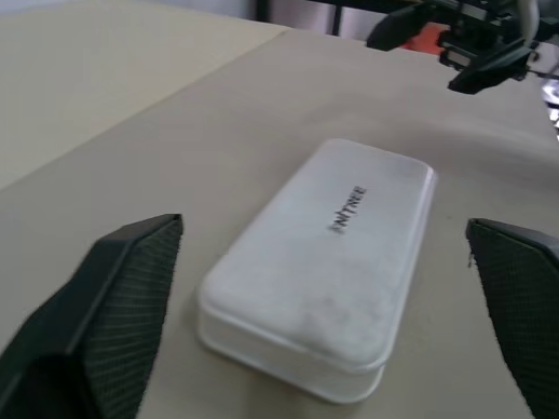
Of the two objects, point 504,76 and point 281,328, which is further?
point 504,76

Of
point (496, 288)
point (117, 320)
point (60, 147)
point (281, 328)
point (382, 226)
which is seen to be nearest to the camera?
point (117, 320)

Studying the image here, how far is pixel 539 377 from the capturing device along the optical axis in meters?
0.07

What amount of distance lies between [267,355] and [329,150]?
0.17 metres

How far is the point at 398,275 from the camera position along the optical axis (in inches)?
8.14

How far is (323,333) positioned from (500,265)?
100 millimetres

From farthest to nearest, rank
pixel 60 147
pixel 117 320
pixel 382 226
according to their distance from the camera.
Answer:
pixel 60 147
pixel 382 226
pixel 117 320

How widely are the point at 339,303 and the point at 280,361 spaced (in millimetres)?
35

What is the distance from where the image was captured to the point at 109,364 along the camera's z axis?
64mm

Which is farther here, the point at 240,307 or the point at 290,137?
the point at 290,137

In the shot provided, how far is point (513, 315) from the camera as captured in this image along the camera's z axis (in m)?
0.08

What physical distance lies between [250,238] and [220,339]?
55 millimetres

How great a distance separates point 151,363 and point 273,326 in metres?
0.10

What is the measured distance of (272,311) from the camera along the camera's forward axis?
0.18 meters

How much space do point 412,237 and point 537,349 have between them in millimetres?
169

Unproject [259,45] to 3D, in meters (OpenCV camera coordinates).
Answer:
(-0.030, -0.245, 0.637)

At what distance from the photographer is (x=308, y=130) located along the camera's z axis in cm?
40.2

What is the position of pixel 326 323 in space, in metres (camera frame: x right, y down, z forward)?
(0.020, 0.047, 0.177)

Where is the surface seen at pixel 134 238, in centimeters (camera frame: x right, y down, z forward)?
(-2.6, 0.5, 7.8)

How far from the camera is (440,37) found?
32.5 cm

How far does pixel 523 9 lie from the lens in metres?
0.30

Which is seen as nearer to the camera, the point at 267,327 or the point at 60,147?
the point at 267,327

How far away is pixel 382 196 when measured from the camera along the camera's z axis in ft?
0.88
